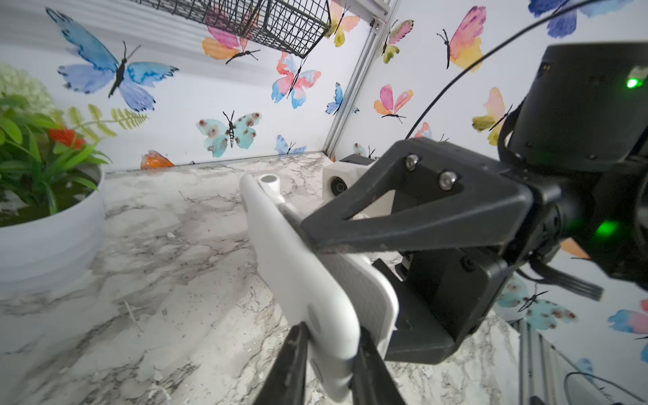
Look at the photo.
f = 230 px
Q1. Which one's nearer, point x=254, y=360 or point x=285, y=326?
A1. Point x=254, y=360

Q2. Depth-wise, point x=488, y=350 or point x=449, y=78: which comes first?
A2. Point x=488, y=350

Q3. Given point x=163, y=23 and point x=494, y=86, return the one farther from the camera.
A3. Point x=494, y=86

Q4. Point x=555, y=85 closer than 5 cm to the lens?
A4. Nope

Q5. Length of the straight line joining point x=449, y=78 and point x=285, y=326?
A5. 64.2 cm

